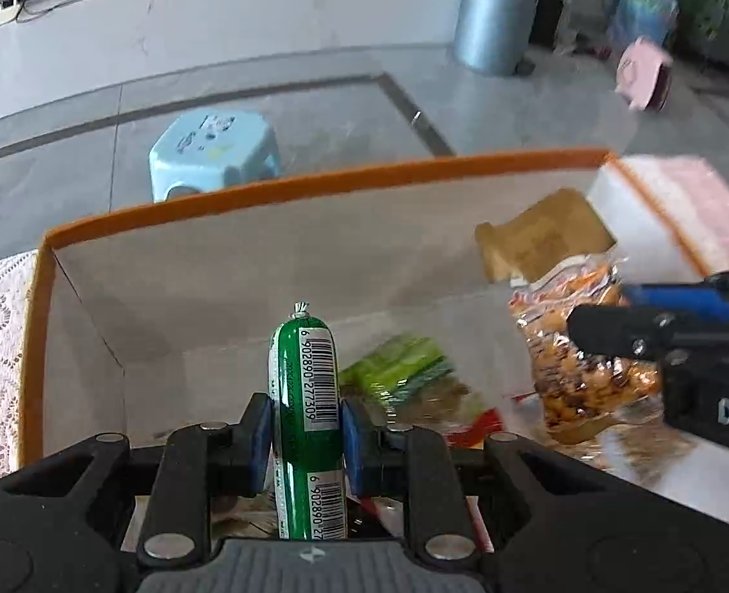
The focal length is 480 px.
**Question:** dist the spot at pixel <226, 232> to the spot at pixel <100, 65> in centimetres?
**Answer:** 135.7

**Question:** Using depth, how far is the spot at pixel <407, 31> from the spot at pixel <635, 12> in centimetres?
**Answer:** 117.5

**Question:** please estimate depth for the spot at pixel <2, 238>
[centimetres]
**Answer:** 84.2

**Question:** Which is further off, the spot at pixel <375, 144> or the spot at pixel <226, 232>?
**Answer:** spot at pixel <375, 144>

